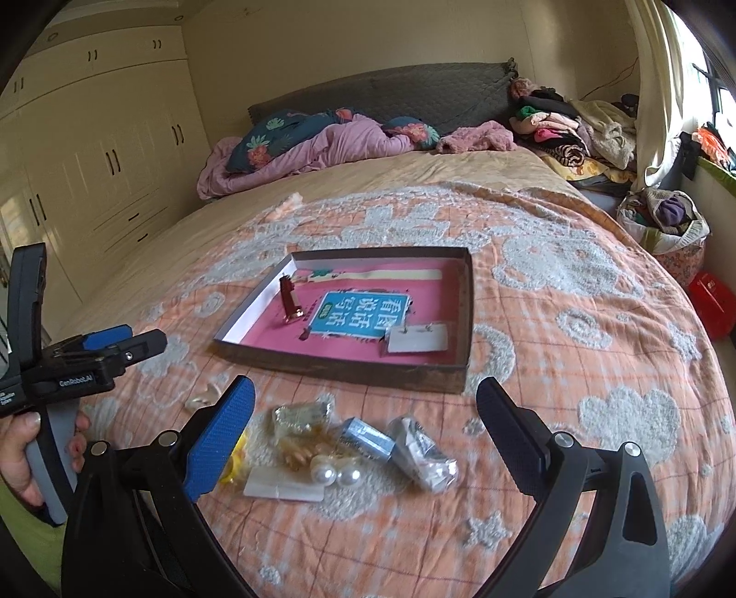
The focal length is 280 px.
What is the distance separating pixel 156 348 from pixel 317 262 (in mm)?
343

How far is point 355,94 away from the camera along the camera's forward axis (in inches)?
66.02

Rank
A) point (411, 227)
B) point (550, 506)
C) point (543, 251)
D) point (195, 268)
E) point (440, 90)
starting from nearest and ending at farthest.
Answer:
1. point (550, 506)
2. point (543, 251)
3. point (411, 227)
4. point (195, 268)
5. point (440, 90)

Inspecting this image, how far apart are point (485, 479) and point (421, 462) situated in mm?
57

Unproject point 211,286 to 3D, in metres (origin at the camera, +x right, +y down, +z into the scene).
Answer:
(-0.295, -0.030, 0.486)

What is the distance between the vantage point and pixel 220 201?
1436 mm

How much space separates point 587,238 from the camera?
0.411 metres

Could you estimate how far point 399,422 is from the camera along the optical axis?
21.6 centimetres

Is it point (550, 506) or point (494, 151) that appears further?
point (494, 151)

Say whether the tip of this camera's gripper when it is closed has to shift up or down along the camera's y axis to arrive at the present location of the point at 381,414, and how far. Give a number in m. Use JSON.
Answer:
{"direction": "down", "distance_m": 0.070}

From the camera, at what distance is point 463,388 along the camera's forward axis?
0.245m

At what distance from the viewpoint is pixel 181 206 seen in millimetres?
2143

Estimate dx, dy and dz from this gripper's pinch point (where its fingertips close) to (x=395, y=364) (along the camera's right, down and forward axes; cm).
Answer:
(2.5, 1.8, 11.6)

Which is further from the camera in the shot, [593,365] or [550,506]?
[593,365]

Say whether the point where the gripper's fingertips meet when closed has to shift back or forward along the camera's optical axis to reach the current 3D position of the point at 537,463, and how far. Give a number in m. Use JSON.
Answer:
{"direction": "back", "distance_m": 0.070}

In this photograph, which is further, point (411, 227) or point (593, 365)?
point (411, 227)

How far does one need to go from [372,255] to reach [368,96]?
1871mm

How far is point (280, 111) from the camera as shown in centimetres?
145.0

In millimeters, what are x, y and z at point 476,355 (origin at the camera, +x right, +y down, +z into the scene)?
(118, 56, 279)

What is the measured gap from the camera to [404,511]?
0.177 meters

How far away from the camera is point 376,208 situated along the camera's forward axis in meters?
0.688

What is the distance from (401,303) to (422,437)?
0.194 meters

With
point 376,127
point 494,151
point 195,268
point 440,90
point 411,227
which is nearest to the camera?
point 411,227

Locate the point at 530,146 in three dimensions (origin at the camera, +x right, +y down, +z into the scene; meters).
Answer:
(0.959, -0.905, 1.257)

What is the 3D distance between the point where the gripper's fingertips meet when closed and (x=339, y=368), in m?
0.147

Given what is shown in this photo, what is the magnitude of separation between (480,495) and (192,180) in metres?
3.047

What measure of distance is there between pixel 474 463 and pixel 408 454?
5.9 cm
